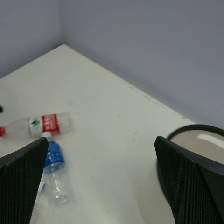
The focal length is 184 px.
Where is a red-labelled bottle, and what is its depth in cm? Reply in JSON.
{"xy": [39, 125], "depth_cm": 54.6}
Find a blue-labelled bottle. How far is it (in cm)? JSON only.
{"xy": [53, 172], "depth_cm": 51.8}
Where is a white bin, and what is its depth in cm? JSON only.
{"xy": [211, 140], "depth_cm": 37.1}
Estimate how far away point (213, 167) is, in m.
0.081
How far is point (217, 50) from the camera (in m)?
0.503
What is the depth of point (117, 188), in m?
0.506
